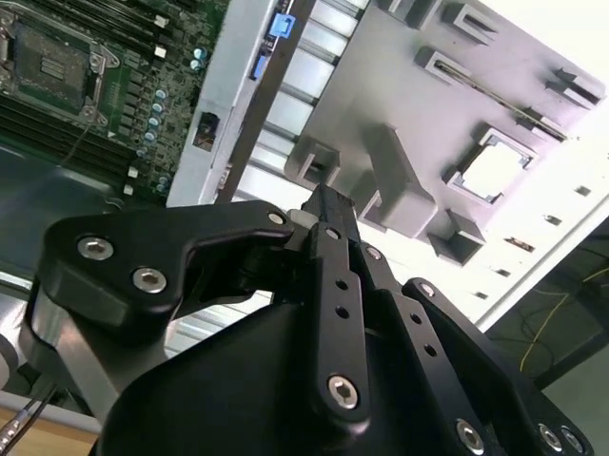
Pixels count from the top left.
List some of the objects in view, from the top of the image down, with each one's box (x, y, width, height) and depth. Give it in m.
green circuit board: [0, 0, 229, 204], 0.326 m
grey plastic tray: [285, 0, 320, 240], 0.344 m
blue plastic connector: [268, 13, 28, 25], 0.194 m
metal server chassis: [22, 186, 572, 270], 0.070 m

